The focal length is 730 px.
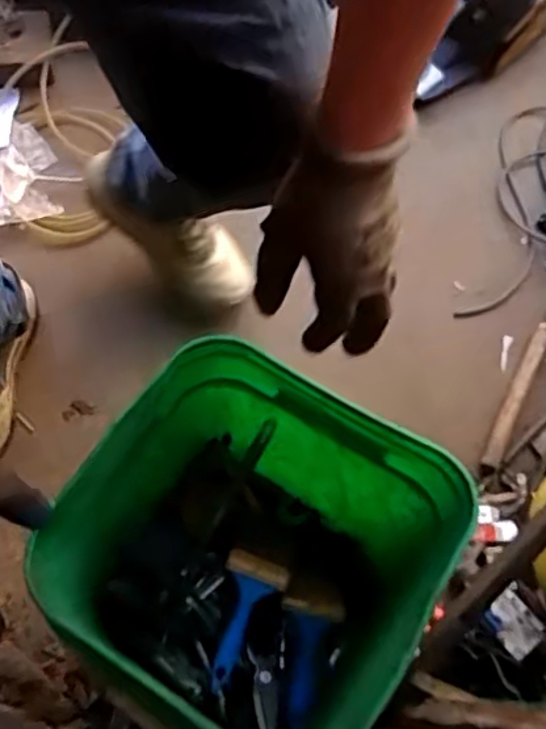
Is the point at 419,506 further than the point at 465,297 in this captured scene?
No

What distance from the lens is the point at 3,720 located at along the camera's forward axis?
0.787 m

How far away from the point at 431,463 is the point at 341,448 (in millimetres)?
120

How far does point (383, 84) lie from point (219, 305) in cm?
62.0

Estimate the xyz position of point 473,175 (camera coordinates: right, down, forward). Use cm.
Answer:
(31.7, -30.5, 121.9)

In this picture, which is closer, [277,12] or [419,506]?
[277,12]

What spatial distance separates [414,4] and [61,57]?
0.943 metres

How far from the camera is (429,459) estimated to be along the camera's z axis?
2.169 ft

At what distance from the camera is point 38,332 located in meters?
1.011

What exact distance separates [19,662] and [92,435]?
0.299 metres

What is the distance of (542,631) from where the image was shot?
892 mm

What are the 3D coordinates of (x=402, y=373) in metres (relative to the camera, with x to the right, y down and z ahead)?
(0.179, 0.012, 1.064)

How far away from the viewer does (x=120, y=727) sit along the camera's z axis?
2.702 ft

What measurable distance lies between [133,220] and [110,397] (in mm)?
244

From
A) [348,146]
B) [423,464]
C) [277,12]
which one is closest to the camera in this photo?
[348,146]

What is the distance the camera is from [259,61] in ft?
1.772

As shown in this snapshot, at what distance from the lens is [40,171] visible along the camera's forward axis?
1.121 meters

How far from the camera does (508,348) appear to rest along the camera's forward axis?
3.582 ft

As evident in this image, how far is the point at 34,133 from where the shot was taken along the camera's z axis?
114.1 centimetres

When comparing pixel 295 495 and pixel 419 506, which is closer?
pixel 419 506

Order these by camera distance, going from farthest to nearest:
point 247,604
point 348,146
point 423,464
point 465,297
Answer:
point 465,297 > point 247,604 > point 423,464 > point 348,146

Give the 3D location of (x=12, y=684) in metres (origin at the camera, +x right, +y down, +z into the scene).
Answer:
(-0.297, 0.364, 0.811)

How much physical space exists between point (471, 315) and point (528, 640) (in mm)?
455
